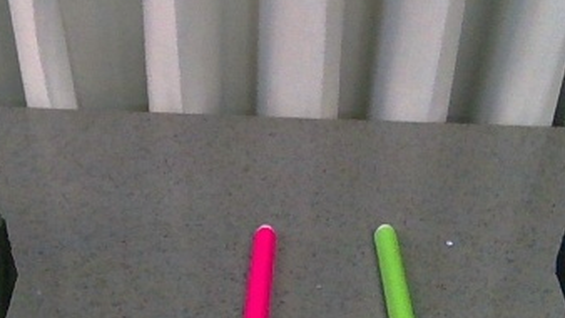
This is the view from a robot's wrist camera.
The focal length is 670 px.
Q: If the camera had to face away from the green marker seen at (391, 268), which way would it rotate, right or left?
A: Left
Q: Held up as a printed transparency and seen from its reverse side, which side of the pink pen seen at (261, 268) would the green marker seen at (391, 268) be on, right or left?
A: Left
